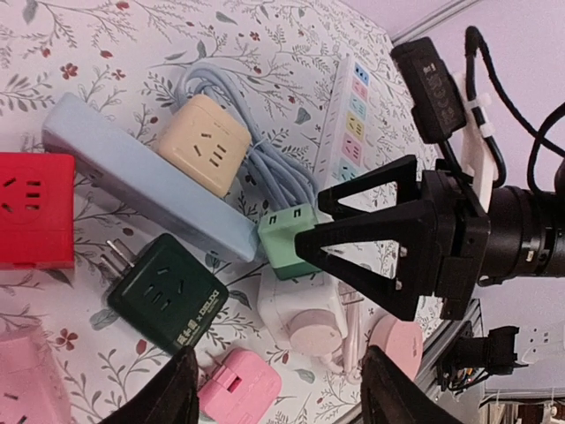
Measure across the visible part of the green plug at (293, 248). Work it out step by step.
Real size ≈ 4.9 cm
Edge pixels: (283, 210), (301, 275)
Size in the image = √((301 − 283)² + (275 − 210)²) = 67 px
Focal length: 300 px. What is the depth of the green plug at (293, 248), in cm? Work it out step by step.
Distance = focal length × real size / size in the image = 300 × 4.9 / 67 = 21.9 cm
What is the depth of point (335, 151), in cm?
33.1
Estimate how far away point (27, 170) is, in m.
0.119
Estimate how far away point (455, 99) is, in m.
0.125
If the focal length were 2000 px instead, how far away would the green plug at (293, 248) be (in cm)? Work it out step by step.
Distance = focal length × real size / size in the image = 2000 × 4.9 / 67 = 146.3 cm
